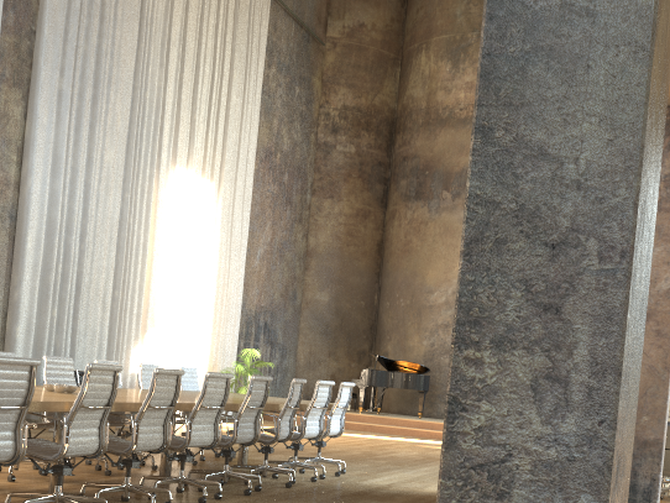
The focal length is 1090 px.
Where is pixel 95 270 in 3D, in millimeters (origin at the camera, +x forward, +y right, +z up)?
(16476, -3637, -284)

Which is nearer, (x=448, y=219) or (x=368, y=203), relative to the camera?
(x=448, y=219)

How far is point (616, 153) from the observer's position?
2.88 meters

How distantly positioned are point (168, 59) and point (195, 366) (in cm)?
548

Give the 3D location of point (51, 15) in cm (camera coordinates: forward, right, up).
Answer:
(1518, -387, 319)

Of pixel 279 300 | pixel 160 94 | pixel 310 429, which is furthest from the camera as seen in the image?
pixel 279 300

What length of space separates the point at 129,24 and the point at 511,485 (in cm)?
1541

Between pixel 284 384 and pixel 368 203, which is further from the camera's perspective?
pixel 368 203

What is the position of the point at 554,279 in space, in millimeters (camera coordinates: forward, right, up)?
(2882, 572, -78)

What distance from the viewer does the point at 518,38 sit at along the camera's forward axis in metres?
3.00

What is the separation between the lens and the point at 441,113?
25.3m

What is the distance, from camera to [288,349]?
82.4ft

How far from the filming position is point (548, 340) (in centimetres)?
286

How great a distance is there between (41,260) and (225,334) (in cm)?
673

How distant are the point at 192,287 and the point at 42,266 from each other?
15.9 ft

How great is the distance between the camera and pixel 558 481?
110 inches

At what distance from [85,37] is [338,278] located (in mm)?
11302

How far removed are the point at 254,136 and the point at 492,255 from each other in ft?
63.9

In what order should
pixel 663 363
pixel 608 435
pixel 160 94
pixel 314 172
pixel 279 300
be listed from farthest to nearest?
pixel 314 172, pixel 279 300, pixel 160 94, pixel 663 363, pixel 608 435

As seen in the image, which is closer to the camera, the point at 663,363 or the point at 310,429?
the point at 663,363

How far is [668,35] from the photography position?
356 centimetres

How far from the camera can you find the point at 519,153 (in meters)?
2.96

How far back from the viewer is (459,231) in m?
24.6
